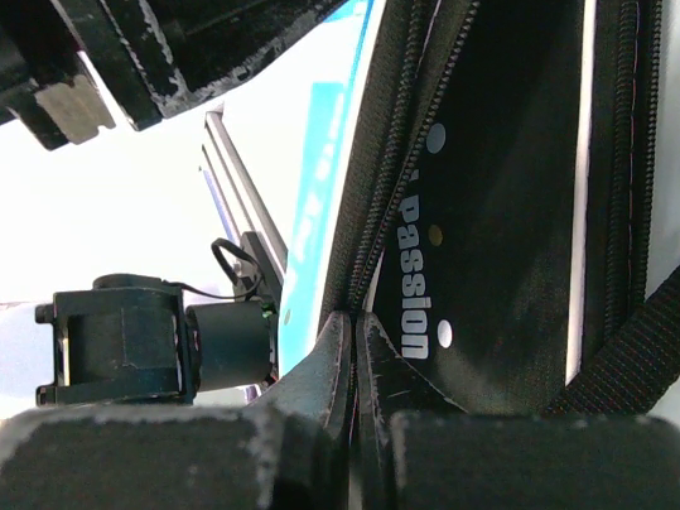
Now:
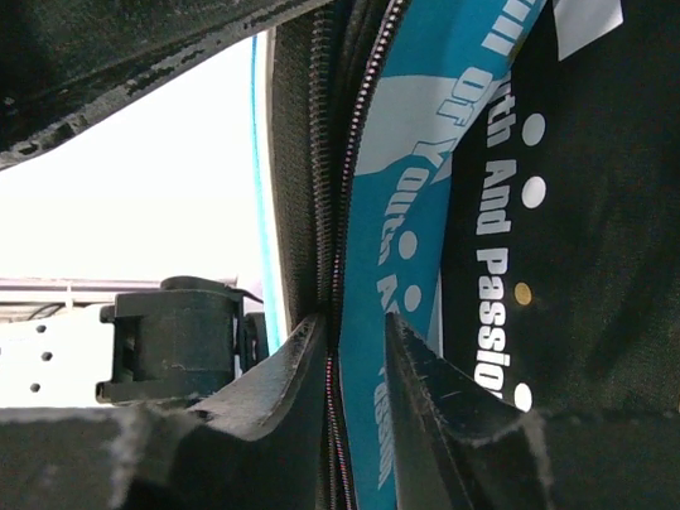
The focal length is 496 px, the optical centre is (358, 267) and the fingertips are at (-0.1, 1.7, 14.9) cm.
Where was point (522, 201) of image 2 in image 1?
[427, 148]
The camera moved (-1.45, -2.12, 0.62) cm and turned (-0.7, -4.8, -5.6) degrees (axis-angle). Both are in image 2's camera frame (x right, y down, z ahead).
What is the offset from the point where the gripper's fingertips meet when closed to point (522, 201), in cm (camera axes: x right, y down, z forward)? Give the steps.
Match in image 1: (427, 148)
Lens distortion: small
Without the rotation = (427, 148) rotated by (0.7, 4.8, 5.6) degrees = (482, 149)
Shift in y = 149 - 201 = -52 px
Pixels from centre = 149 - 267 = -118 px
Depth = (focal length · move down - pixels from centre · move ahead) / shift = (496 · (-2.12) - (-118) · 0.62) / (-52) = (-1051.52 - (-73.16)) / (-52) = -978.36 / (-52) = 18.8 cm
Right of the camera = (x - centre x) · depth / focal length = (522 - 358) · 18.8 / 496 = 6.2 cm
Down from the camera = (y - centre y) · depth / focal length = (201 - 267) · 18.8 / 496 = -2.5 cm
Offset = (right, down, depth) - fingertips = (6.2, -2.5, 18.8) - (-0.1, 1.7, 14.9) = (6.3, -4.2, 3.9) cm
Would closing now pinch that exact spot? no
